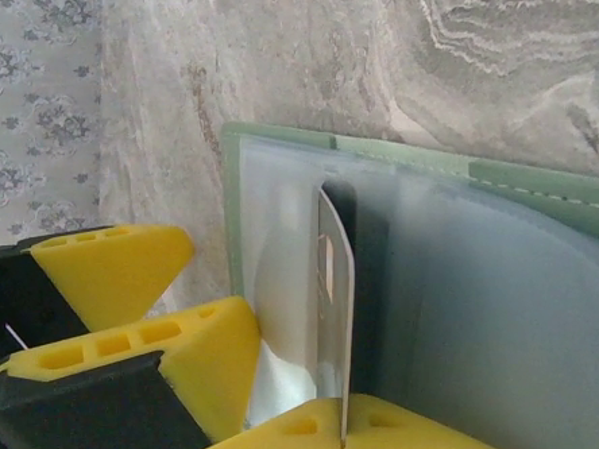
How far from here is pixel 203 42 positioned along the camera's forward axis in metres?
0.223

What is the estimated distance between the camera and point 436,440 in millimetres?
72

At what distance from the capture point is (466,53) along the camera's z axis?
0.292ft

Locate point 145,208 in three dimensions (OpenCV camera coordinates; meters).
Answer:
(-0.099, -0.010, 0.346)

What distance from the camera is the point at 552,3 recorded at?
0.073 meters

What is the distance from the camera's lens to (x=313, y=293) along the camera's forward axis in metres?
0.138

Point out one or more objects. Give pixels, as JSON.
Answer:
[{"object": "single card", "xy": [335, 293]}]

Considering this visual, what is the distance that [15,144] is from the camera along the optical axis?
0.560m

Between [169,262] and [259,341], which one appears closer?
[259,341]

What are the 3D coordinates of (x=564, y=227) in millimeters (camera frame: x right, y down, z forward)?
(38, 0, 73)

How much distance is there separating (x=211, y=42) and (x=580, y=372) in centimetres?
18.7

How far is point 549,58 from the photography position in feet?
0.243

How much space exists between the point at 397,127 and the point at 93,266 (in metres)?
0.164

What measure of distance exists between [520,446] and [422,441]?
19mm

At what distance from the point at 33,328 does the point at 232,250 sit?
0.316 ft

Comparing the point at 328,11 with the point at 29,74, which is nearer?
the point at 328,11

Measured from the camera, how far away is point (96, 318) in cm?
23.1
